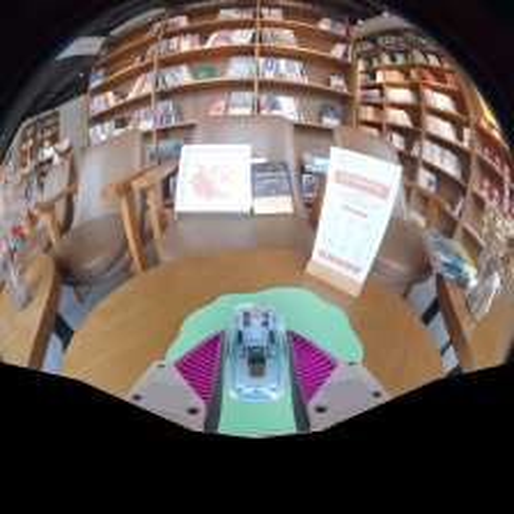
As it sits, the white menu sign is 21.1 cm tall.
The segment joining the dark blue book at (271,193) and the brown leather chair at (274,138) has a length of 26.8 cm.
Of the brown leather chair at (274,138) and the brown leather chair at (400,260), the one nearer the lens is the brown leather chair at (400,260).
